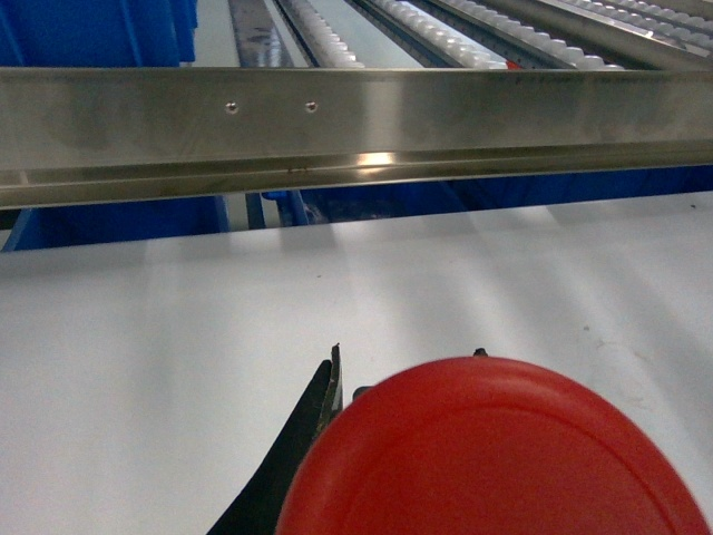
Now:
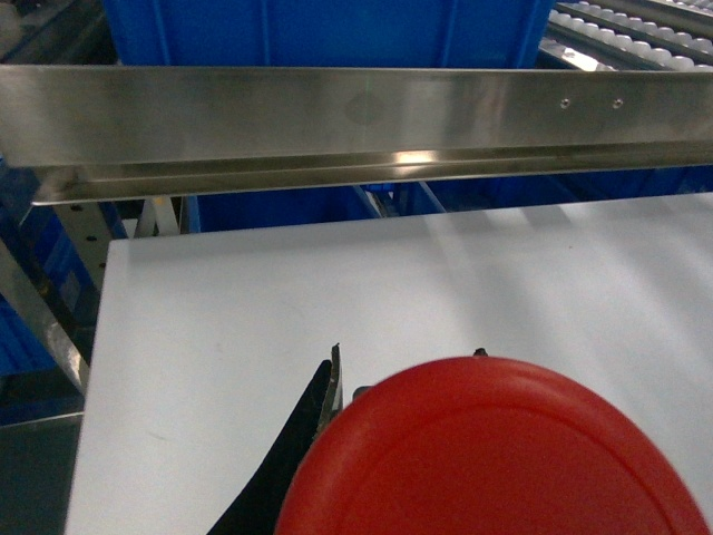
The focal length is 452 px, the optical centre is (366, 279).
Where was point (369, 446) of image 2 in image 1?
on the gripper
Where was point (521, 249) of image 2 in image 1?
[253, 277]
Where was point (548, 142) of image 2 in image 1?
[229, 154]
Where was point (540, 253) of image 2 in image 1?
[274, 282]
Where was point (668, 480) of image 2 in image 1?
on the gripper
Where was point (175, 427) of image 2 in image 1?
out of view
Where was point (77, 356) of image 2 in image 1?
out of view
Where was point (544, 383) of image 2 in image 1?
on the gripper
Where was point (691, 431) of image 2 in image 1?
hidden
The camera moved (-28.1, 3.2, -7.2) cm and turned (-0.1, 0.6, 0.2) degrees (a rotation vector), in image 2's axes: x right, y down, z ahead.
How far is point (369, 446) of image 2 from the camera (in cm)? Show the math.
Match in image 1: it moves with the camera, so can't triangulate
Depth ~ 7.2 cm
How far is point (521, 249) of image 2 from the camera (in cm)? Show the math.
Match in image 1: (253, 277)
Lens distortion: small
With the camera's turn undone = (253, 277) rotated by (0.1, -0.6, -0.2) degrees = (248, 277)
Parallax in x = 248 - 521 = -273 px
Pixels from centre = 248 - 366 = -118 px
Depth = (focal length * move right - pixels from centre * move ahead) / parallax = (452 * (-28.1) - (-118) * (-7.2)) / (-273) = (-12701.2 - 849.6) / (-273) = -13550.8 / (-273) = 49.6 cm
